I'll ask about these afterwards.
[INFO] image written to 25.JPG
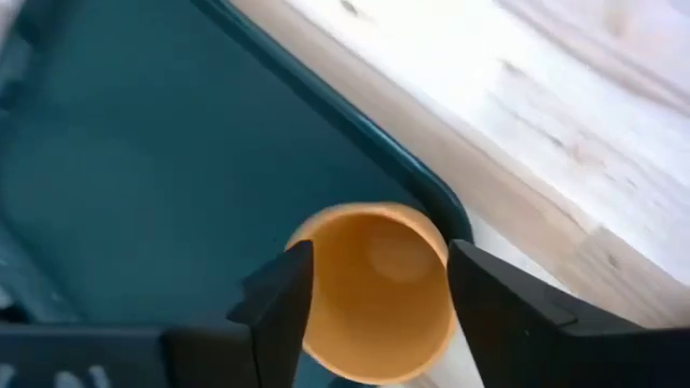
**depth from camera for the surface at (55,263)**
That's 36.1 centimeters.

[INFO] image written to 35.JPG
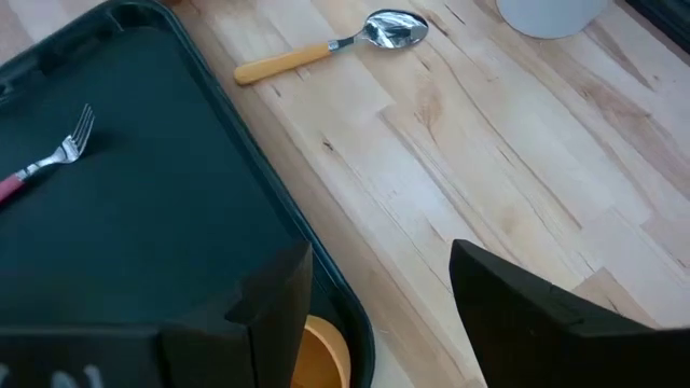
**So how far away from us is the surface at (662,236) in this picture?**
I'd say 27.4 centimeters.

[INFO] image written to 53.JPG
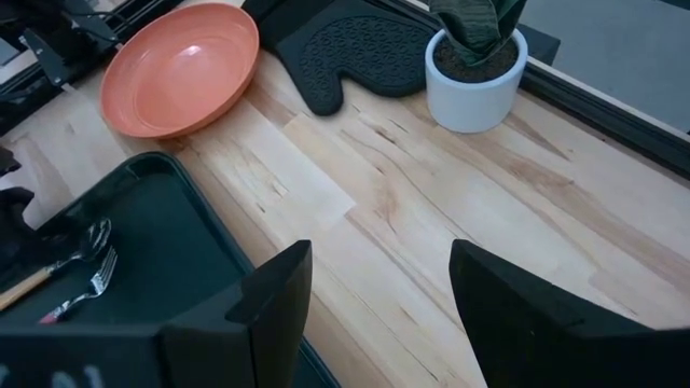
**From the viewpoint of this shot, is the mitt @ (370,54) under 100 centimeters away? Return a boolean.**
True

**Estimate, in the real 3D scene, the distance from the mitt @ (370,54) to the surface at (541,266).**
approx 32.3 centimeters

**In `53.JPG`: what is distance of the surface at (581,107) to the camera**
The camera is 36.3 centimeters from the surface at (581,107).

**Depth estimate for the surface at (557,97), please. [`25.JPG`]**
Its depth is about 21.9 centimeters.

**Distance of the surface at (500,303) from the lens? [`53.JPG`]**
That's 7.7 centimeters.

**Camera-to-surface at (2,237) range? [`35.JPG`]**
About 32.8 centimeters.

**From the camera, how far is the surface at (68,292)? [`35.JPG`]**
About 31.0 centimeters from the camera.

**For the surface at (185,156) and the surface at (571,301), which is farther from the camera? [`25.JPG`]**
I'd go with the surface at (185,156).

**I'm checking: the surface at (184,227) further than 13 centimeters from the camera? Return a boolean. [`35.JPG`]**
True

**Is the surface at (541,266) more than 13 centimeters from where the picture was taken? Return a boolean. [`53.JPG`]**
True

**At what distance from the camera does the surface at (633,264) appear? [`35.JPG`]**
27.2 centimeters from the camera.

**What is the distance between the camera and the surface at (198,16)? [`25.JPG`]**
Somewhere near 29.1 centimeters.

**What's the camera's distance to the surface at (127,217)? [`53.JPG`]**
44.1 centimeters.

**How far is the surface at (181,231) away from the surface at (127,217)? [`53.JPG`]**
Roughly 8.7 centimeters.

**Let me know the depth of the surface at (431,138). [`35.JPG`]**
Looks like 31.2 centimeters.

